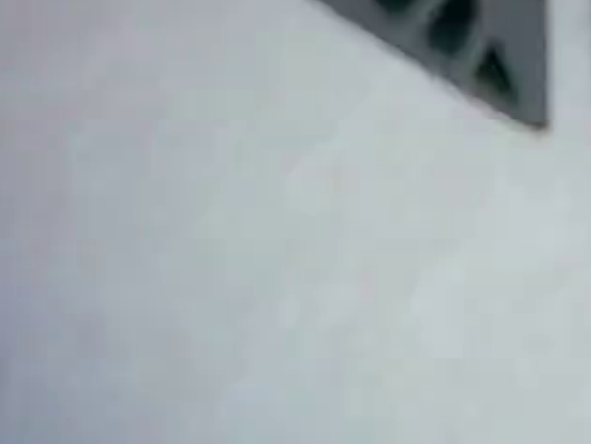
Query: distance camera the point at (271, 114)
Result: 19.9 cm
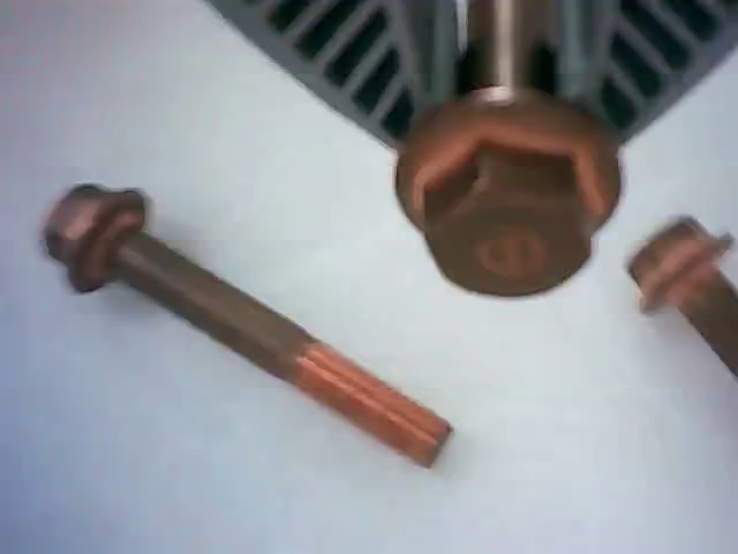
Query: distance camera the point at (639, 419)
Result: 22.5 cm
